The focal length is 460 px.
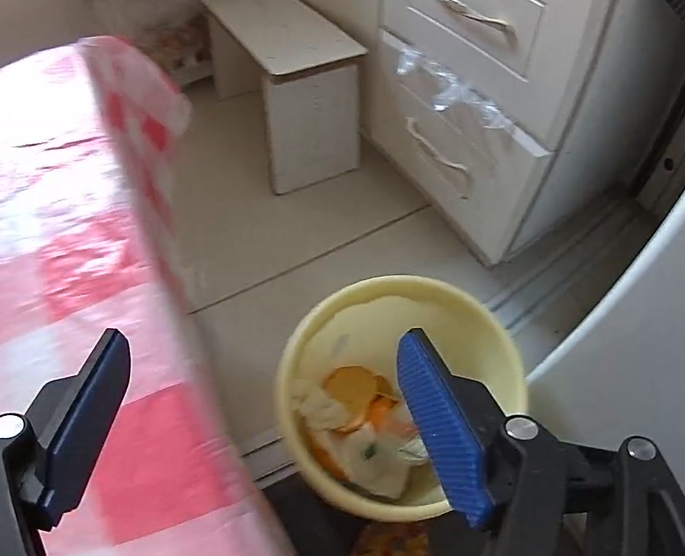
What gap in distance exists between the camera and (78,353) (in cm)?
18.1

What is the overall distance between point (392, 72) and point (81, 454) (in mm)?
686

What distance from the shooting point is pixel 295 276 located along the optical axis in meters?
0.720

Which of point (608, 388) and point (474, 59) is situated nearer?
point (608, 388)

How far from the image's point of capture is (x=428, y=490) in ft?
1.496

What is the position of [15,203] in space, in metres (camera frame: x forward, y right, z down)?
(0.229, -0.203, -0.042)

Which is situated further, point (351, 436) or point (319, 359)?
point (351, 436)

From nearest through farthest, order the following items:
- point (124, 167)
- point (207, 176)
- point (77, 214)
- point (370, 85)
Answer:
point (77, 214), point (124, 167), point (370, 85), point (207, 176)

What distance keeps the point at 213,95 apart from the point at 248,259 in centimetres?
48.4

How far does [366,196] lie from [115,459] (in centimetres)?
71.7

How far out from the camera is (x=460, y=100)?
1.808 feet

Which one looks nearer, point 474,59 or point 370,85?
point 474,59

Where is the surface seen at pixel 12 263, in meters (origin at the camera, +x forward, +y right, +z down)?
(0.205, -0.181, -0.003)

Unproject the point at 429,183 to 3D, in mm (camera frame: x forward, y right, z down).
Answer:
(710, 143, -146)

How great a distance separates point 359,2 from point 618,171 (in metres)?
0.603

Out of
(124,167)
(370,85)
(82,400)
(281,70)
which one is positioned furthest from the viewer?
(370,85)

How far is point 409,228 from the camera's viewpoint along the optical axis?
79.1 centimetres

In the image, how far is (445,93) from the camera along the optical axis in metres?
0.557

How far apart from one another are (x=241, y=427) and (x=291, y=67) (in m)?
0.518

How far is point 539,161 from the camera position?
496mm

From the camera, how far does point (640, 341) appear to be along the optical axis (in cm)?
31.1

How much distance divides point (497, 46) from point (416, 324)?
1.071ft

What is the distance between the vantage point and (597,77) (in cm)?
40.1
